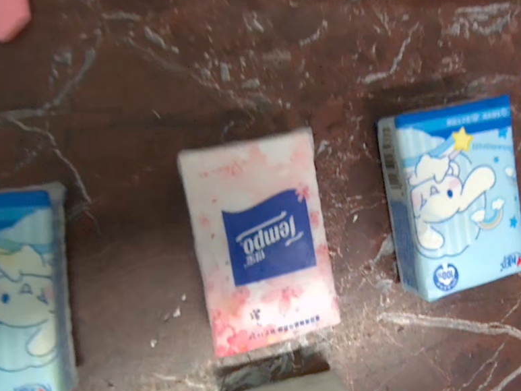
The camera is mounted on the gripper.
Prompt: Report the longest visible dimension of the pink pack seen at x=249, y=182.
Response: approx. 7.3 centimetres

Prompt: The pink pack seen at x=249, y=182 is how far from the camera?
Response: approx. 16.8 centimetres

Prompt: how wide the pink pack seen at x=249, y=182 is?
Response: approx. 5.0 centimetres

